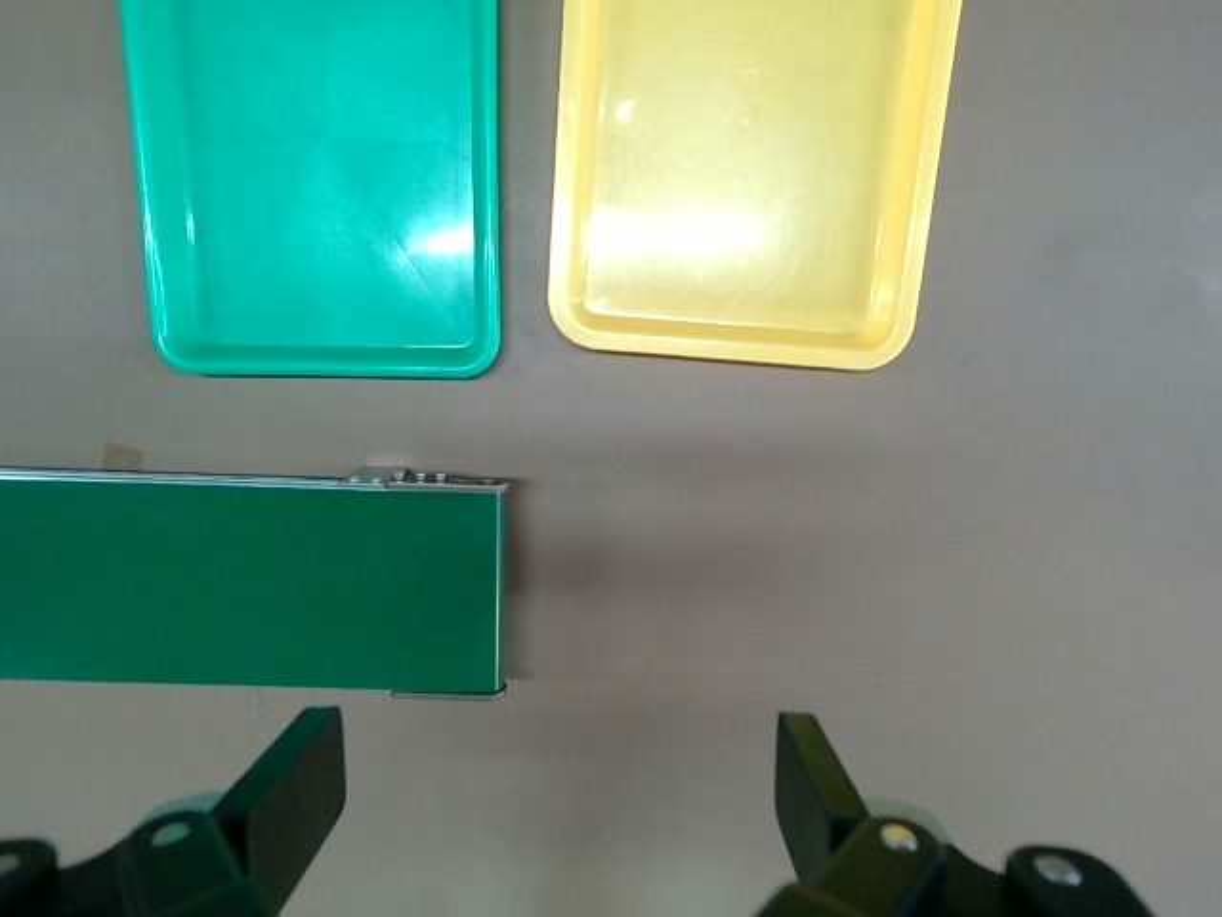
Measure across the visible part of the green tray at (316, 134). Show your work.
Real size ≈ 25.2 cm
Edges: (138, 189), (497, 189)
Size in pixels = 497 − 138 = 359 px
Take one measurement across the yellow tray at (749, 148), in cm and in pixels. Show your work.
Real size ≈ 26.4 cm
Edges: (558, 166), (933, 186)
Size in pixels = √((933 − 558)² + (186 − 166)²) = 376 px
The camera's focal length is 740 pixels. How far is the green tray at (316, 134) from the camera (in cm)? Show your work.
Depth = focal length × real size ÷ size in pixels = 740 × 25.2 ÷ 359 = 51.9 cm
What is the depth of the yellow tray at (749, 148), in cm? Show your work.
Depth = focal length × real size ÷ size in pixels = 740 × 26.4 ÷ 376 = 52.0 cm
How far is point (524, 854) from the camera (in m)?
0.636
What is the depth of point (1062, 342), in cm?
56.0
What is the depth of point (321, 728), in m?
0.139
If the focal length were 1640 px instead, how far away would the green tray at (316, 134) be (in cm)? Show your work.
Depth = focal length × real size ÷ size in pixels = 1640 × 25.2 ÷ 359 = 115.1 cm
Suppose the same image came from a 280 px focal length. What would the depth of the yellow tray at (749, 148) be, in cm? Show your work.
Depth = focal length × real size ÷ size in pixels = 280 × 26.4 ÷ 376 = 19.7 cm
